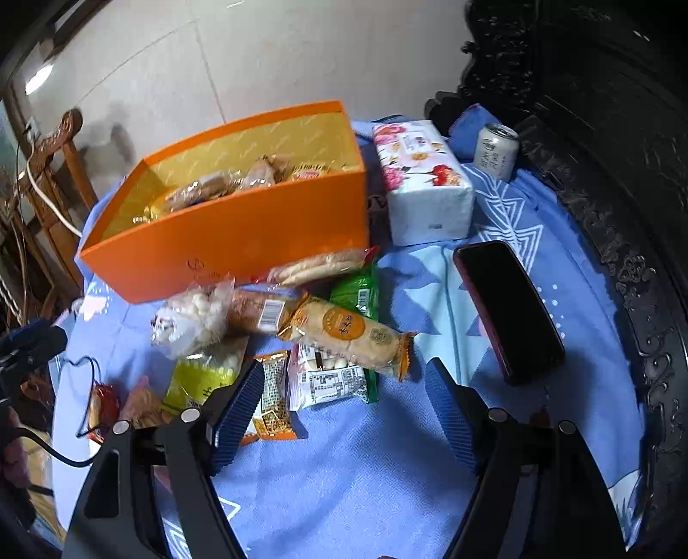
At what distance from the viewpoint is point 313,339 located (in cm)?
19.2

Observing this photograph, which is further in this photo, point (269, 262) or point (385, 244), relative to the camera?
point (385, 244)

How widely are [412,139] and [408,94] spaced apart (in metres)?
0.217

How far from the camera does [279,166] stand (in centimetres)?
32.7

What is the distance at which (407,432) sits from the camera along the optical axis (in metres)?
0.185

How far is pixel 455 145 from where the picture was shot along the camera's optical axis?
358mm

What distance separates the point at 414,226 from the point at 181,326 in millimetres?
237

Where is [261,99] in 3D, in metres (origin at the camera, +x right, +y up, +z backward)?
(-0.157, 0.363, -0.383)

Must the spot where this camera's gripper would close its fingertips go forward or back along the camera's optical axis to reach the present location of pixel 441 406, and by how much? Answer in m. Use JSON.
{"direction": "back", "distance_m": 0.038}

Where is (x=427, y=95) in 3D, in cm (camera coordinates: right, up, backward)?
(15.3, 36.6, -37.5)

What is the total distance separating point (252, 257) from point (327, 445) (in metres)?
0.182

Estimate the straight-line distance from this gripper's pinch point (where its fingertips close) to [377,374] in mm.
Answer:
91

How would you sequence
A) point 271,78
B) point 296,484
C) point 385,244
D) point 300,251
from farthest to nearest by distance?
point 271,78 > point 385,244 > point 300,251 > point 296,484

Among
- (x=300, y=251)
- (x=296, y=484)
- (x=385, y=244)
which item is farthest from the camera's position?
(x=385, y=244)

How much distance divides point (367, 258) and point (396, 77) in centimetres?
38.3

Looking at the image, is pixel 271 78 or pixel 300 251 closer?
pixel 300 251

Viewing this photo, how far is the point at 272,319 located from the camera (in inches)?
8.97

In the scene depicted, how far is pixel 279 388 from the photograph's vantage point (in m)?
0.206

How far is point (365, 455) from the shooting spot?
179mm

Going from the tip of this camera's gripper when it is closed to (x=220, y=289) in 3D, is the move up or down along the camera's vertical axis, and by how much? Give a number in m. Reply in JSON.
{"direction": "up", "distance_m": 0.039}

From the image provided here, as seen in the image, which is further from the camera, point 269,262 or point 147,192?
point 147,192

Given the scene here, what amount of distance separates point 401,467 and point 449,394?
130mm

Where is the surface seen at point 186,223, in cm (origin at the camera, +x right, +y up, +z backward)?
(-13.6, 5.9, -19.3)

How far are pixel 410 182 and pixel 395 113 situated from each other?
30.4 centimetres

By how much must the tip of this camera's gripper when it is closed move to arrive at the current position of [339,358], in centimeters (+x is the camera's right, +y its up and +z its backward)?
(-0.6, -1.7, -8.2)

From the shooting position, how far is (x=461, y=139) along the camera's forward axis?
34.7 cm

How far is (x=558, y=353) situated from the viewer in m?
0.195
